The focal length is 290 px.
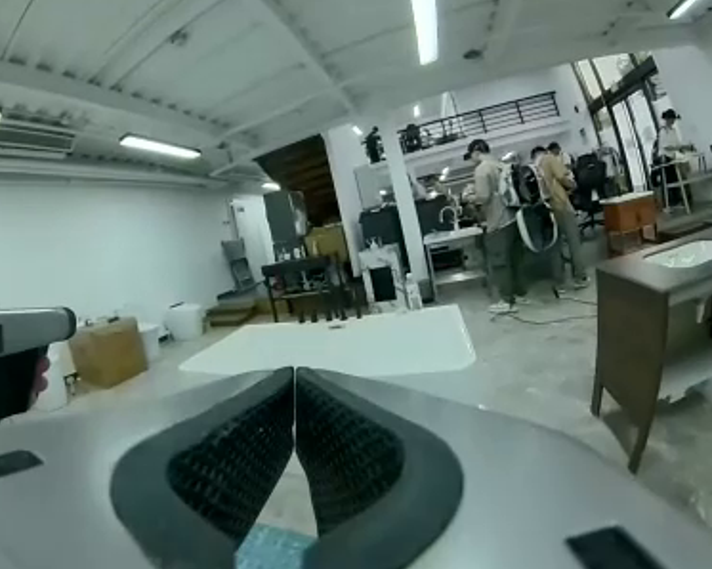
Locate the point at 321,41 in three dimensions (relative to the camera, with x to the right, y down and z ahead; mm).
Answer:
(-225, -2182, 2023)

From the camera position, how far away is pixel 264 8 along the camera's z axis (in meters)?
1.268

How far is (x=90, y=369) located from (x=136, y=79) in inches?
119.93

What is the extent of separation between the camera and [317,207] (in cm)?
511.3

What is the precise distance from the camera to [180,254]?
4.154 metres

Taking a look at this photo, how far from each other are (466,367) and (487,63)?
3809 mm

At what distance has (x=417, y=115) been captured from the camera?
677.7 centimetres

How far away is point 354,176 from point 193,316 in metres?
3.479

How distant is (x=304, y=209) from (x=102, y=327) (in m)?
3.390

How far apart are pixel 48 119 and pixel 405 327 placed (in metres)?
3.620

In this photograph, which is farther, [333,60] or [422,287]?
[422,287]

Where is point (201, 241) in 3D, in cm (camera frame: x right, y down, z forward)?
(-275.3, -71.1, 461.4)

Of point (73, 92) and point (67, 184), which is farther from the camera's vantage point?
point (67, 184)

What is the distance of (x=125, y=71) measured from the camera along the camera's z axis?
1.464m

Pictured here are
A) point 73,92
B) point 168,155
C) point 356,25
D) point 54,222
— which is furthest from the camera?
point 168,155

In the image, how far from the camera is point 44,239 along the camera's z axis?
2122 millimetres

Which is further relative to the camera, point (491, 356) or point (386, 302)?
point (386, 302)

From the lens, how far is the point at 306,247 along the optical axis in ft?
13.391

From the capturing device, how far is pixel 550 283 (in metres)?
3.119

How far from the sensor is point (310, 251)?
4035 mm

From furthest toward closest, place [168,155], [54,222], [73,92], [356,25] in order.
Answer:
[168,155]
[54,222]
[356,25]
[73,92]

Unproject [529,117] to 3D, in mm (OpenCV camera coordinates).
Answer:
(3905, -3368, 5261)

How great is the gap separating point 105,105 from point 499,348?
12.458ft
